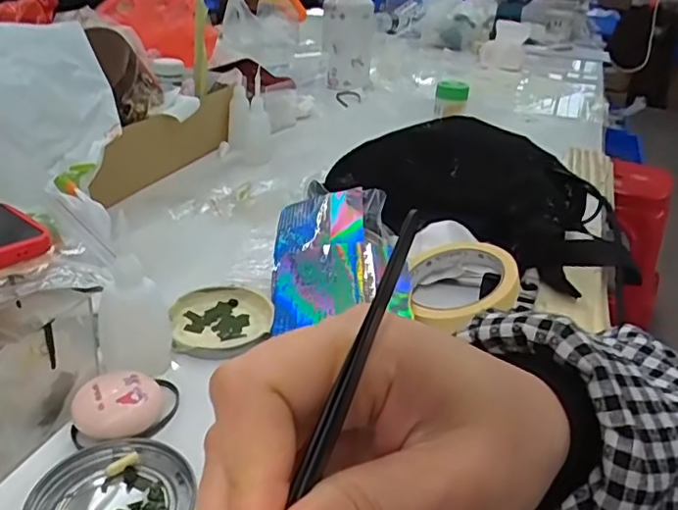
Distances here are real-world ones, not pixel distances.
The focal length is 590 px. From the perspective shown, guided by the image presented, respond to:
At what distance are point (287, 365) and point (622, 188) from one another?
6.007 feet

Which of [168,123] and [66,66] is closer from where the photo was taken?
[66,66]

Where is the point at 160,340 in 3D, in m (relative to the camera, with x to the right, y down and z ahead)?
(-0.117, 0.056, 0.385)

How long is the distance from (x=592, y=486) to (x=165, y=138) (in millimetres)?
583

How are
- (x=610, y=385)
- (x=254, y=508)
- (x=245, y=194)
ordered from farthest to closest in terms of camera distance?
(x=245, y=194)
(x=610, y=385)
(x=254, y=508)

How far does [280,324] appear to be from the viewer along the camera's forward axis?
0.426 metres

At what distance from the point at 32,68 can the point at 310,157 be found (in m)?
0.598

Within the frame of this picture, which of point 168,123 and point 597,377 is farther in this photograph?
point 168,123

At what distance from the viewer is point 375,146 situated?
0.665 m

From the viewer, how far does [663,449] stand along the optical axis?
7.83 inches

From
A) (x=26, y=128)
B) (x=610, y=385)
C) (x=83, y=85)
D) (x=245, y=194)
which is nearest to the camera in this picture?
(x=610, y=385)

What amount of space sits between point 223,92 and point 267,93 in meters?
0.102

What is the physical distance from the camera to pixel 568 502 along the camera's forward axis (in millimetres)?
199

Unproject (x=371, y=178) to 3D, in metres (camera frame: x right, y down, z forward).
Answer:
(0.038, -0.090, 0.683)

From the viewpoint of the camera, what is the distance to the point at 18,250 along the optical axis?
0.362 meters

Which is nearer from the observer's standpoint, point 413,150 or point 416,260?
point 416,260

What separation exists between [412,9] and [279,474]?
2.079 meters

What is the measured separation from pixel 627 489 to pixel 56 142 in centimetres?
47.1

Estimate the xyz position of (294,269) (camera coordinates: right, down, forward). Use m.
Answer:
(-0.035, 0.011, 0.454)

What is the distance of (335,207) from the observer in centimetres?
49.6

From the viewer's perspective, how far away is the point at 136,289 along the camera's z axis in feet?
1.200

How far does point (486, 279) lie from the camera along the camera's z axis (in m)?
0.478

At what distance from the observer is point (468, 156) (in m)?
0.636
